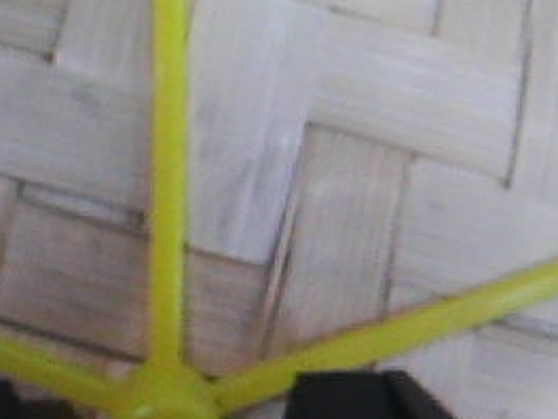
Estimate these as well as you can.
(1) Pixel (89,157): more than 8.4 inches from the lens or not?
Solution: Nope.
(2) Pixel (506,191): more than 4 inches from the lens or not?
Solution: Yep.
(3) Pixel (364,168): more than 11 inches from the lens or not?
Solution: Nope.
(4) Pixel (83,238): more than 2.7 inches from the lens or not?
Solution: Yep.
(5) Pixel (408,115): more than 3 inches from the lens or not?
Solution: Yep.
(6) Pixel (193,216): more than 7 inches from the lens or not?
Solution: Nope.
